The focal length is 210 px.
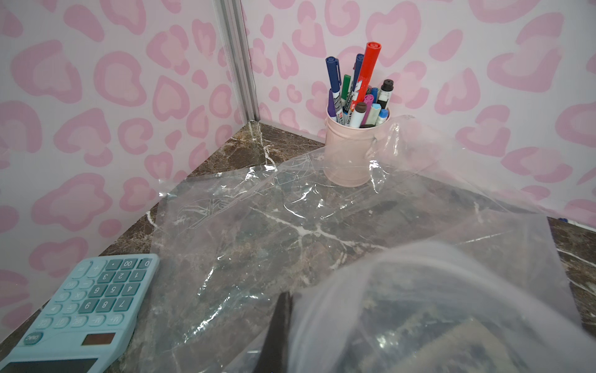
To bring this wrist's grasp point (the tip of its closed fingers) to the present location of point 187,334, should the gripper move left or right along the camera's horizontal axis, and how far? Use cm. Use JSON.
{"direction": "left", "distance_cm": 12.3}

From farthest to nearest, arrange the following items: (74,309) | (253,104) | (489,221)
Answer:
(253,104), (489,221), (74,309)

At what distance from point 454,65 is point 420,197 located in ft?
0.613

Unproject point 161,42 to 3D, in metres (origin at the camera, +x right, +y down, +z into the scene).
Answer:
(-0.211, -0.220, 0.340)

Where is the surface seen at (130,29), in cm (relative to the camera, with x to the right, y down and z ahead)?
(-23.3, -21.3, 30.2)

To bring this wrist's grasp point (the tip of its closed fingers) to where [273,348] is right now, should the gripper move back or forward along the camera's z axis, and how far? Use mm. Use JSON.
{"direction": "back", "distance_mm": 30}

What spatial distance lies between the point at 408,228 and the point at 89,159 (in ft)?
1.609

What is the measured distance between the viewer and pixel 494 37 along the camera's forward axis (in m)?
0.259

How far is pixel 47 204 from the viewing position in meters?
0.291

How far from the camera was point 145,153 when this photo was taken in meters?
0.377

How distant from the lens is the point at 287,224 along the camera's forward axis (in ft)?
1.087

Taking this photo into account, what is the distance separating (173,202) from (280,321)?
14.31 inches

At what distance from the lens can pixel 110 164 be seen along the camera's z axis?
33.8 centimetres

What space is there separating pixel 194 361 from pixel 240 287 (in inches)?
3.22

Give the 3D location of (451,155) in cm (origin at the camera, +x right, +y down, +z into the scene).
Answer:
(28.2, -4.9, 36.6)

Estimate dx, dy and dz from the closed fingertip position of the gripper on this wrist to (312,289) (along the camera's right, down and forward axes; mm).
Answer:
(27, 74, 174)

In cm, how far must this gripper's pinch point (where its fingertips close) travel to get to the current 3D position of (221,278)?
22.2

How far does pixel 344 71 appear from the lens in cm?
37.6

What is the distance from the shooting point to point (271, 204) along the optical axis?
358 mm

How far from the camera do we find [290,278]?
279mm

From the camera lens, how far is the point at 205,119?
461 millimetres

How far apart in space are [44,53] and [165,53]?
0.147 m

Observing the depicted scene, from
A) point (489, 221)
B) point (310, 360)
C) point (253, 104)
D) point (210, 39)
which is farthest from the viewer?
point (253, 104)

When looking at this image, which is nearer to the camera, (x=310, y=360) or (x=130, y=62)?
(x=310, y=360)

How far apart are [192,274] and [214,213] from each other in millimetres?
96

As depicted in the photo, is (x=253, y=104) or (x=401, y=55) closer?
(x=401, y=55)

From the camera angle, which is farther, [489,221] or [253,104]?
[253,104]
